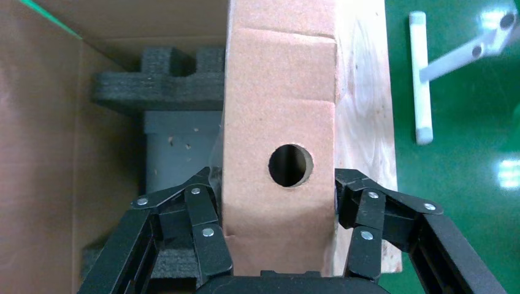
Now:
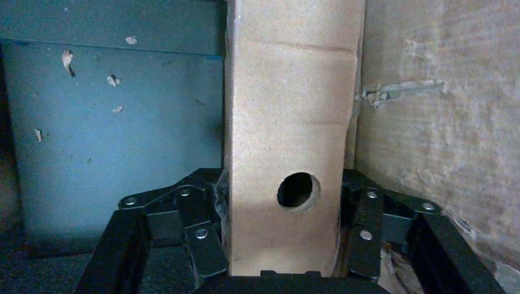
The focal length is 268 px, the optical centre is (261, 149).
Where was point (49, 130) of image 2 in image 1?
[159, 170]
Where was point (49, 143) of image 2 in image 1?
[158, 176]
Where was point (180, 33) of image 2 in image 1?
[218, 125]
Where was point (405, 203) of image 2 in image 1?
on the gripper
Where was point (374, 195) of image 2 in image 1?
on the gripper
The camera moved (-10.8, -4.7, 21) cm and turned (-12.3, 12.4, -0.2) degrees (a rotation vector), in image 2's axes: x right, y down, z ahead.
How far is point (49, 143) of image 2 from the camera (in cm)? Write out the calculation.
Match in image 1: (158, 176)
Lens distortion: small
With the camera's turn undone = (158, 176) rotated by (12.3, -12.4, 0.2) degrees = (84, 117)
Parallax in x = 84 - 49 = 35 px
Pixels from centre = 84 - 261 = -177 px
Depth = (focal length × move right - pixels from centre × move ahead) / parallax = (268 × (-10.8) - (-177) × 21) / 35 = (-2894.4 - (-3717)) / 35 = 822.6 / 35 = 23.5 cm
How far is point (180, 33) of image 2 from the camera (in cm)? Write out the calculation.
Match in image 1: (218, 125)
Lens distortion: small
With the camera's turn undone = (218, 125) rotated by (12.3, -12.4, 0.2) degrees = (152, 61)
Parallax in x = 152 - 180 = -28 px
Pixels from centre = 152 - 261 = -109 px
Depth = (focal length × move right - pixels from centre × move ahead) / parallax = (268 × (-10.8) - (-109) × 21) / (-28) = (-2894.4 - (-2289)) / (-28) = -605.4 / (-28) = 21.6 cm
